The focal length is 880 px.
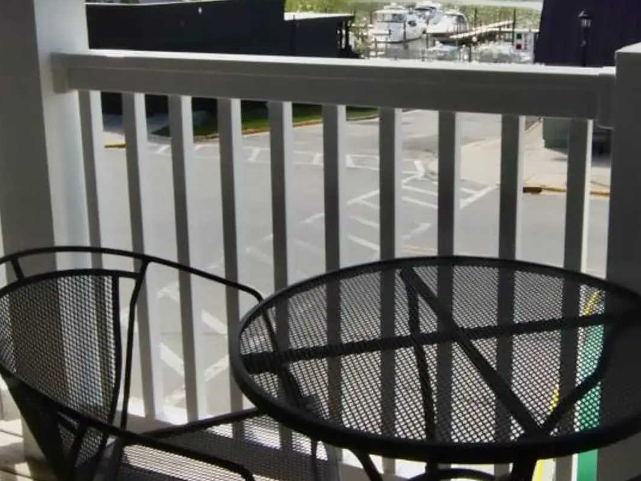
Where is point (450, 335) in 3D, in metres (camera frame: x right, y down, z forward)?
(0.23, 0.17, 1.57)

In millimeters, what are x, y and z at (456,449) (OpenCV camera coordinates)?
(187, 279, 1203)

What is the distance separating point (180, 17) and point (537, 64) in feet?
3.44

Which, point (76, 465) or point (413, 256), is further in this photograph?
point (413, 256)

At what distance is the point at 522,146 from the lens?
1.80m

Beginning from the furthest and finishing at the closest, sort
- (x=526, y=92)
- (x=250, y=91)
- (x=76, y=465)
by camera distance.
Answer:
(x=250, y=91)
(x=526, y=92)
(x=76, y=465)

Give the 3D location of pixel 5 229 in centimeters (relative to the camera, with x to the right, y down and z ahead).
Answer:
(-80, -4, 239)

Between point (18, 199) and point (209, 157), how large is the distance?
6.26 m

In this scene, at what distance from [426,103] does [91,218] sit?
1014 mm

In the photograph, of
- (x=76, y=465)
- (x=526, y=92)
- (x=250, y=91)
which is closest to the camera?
(x=76, y=465)

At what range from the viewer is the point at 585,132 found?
1.73 metres

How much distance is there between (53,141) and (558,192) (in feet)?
4.09

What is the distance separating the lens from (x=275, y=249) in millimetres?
2152

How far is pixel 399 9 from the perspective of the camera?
2140 millimetres

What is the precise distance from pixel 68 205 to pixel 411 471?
1099 millimetres

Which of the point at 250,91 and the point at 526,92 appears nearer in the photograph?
the point at 526,92

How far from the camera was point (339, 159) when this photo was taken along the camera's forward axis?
1983mm

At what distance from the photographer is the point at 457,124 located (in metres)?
1.84

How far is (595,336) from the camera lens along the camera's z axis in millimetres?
1514

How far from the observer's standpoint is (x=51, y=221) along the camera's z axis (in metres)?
2.31

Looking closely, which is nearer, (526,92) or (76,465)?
(76,465)

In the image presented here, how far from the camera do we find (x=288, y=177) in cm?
207

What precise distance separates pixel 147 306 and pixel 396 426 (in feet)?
3.33
